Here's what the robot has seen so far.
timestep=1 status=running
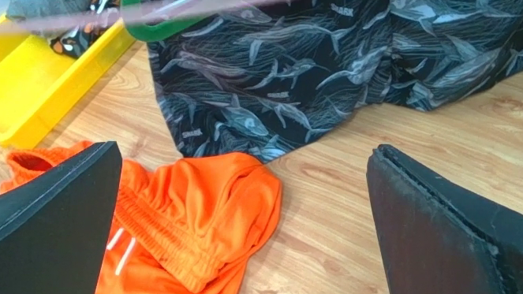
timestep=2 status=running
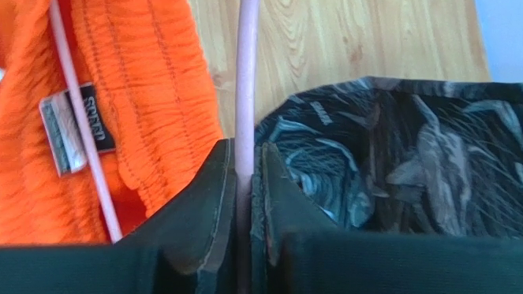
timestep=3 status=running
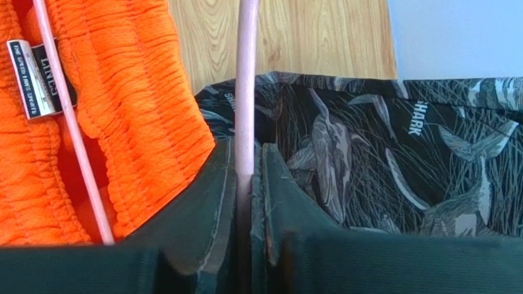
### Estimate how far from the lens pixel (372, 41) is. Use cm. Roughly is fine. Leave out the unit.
72

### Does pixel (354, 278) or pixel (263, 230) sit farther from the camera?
pixel (263, 230)

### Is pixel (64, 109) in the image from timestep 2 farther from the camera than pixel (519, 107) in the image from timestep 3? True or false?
False.

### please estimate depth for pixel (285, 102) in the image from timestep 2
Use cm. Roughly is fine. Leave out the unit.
44

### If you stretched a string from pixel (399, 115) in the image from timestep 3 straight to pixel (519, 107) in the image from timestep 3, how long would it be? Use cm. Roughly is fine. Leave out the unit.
7

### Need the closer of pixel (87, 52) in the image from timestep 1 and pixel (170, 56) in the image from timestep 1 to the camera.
pixel (170, 56) in the image from timestep 1

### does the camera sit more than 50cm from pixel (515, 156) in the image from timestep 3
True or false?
False.

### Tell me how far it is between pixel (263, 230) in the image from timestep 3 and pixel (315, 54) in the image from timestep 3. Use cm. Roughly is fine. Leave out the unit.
57

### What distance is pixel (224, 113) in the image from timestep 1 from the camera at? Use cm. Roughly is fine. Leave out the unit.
67

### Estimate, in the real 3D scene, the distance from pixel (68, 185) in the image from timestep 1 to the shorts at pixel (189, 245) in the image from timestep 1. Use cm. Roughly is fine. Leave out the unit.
47

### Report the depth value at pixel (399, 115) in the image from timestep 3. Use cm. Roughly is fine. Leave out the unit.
34

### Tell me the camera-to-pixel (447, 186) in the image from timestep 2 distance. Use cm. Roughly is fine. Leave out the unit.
35

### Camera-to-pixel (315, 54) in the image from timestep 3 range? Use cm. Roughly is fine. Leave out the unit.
63

